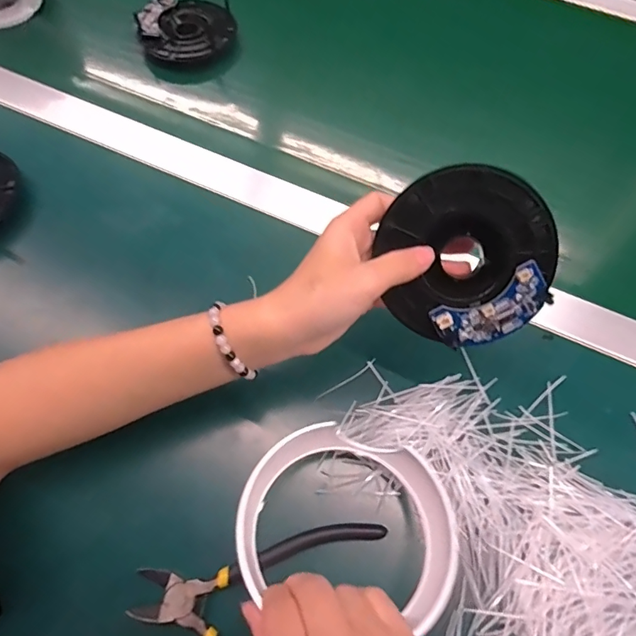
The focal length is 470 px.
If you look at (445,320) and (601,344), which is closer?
(445,320)

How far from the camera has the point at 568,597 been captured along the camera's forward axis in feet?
0.920

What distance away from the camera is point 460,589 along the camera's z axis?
28.8 cm

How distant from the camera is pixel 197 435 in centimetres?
33.9

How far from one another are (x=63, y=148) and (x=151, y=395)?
254 millimetres

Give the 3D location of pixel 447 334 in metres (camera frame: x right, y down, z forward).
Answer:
(0.077, 0.010, 0.277)

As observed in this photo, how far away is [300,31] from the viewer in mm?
1194

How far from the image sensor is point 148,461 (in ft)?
1.054

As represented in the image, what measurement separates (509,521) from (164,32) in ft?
1.810

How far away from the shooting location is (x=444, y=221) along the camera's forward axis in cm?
27.0

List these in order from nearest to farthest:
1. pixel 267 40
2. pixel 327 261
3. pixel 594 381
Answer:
pixel 327 261
pixel 594 381
pixel 267 40

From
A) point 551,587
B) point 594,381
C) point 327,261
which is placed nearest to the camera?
point 327,261

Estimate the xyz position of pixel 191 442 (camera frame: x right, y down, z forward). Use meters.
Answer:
(-0.091, 0.090, 0.336)

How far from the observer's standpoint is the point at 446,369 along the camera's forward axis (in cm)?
34.9

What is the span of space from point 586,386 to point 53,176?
46.0cm

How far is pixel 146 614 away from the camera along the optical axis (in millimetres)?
272

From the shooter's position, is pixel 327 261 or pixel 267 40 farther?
pixel 267 40

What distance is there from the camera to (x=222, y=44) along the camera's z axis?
495 millimetres

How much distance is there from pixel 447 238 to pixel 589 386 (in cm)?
17.4

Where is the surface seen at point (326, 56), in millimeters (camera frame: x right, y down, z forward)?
(23, -689, 1226)

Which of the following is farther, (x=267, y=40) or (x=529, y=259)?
(x=267, y=40)

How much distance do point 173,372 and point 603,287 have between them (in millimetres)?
847

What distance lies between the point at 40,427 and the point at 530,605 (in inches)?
12.06
